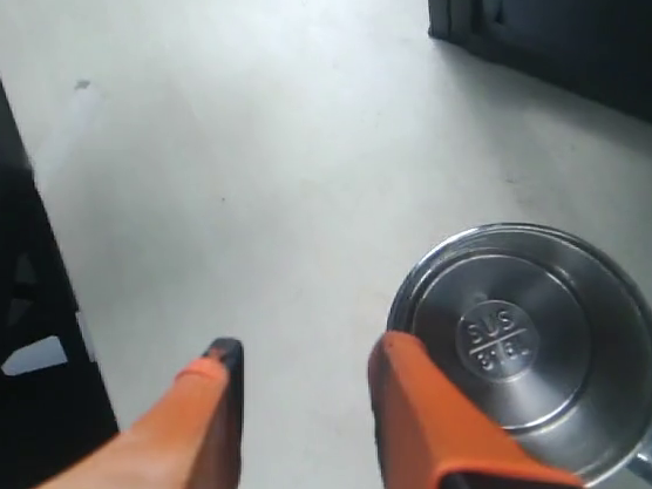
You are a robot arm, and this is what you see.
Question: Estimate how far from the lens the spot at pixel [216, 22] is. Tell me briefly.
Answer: The camera sees the spot at pixel [216, 22] at a depth of 31.5 cm.

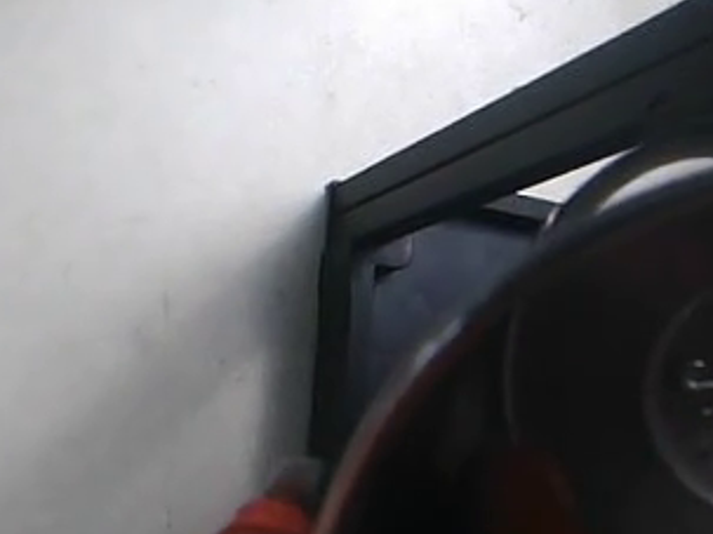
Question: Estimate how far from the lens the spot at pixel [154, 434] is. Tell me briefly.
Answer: The camera sees the spot at pixel [154, 434] at a depth of 32.3 cm.

